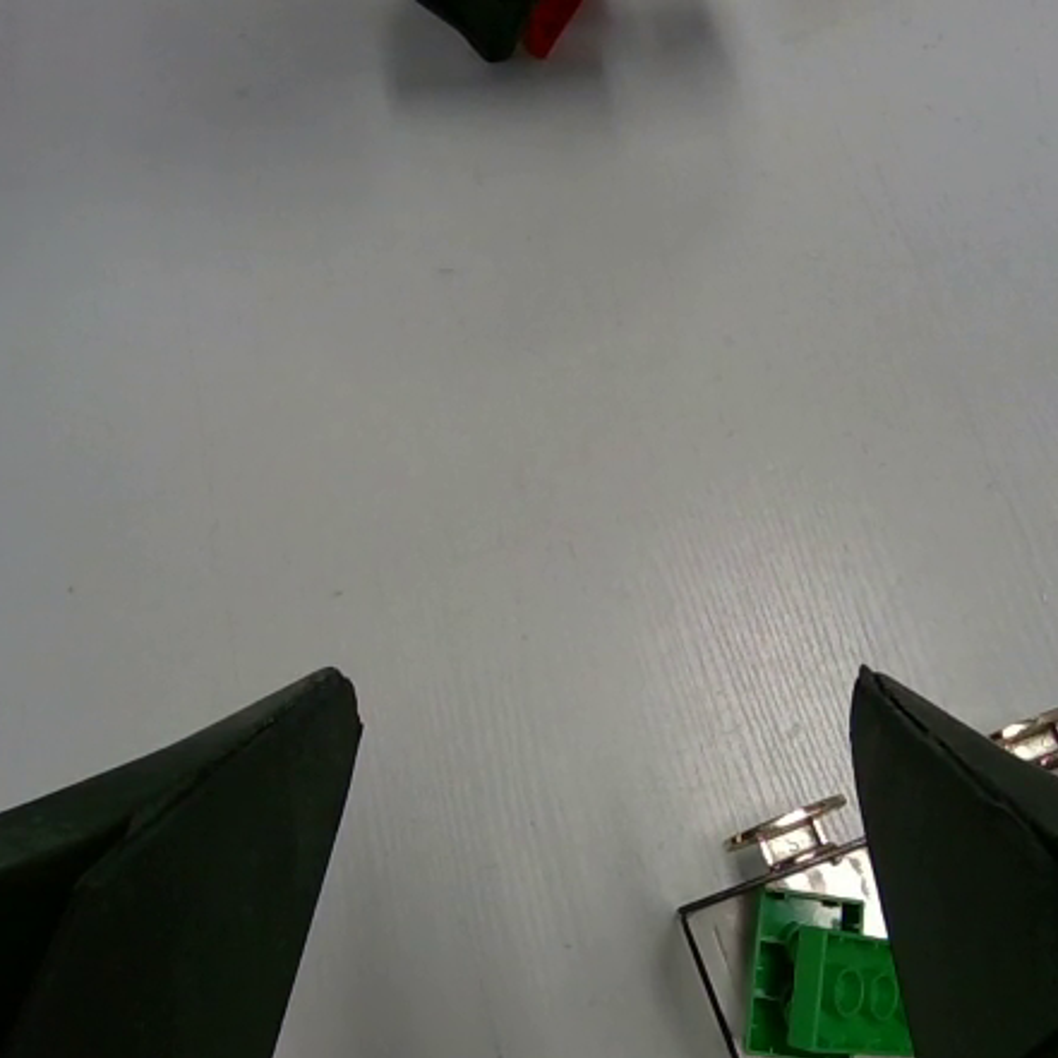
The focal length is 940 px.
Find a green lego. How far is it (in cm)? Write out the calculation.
Position in the image: (845, 1001)
Endpoints: (850, 934), (850, 1054)
Size in the image = 1054 − 934 = 120 px
Real size ≈ 3.3 cm
Distance = focal length × real size ÷ size in the image = 940 × 3.3 ÷ 120 = 25.9 cm
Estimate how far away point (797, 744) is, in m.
0.324
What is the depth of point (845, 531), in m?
0.348
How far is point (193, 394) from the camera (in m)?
0.377
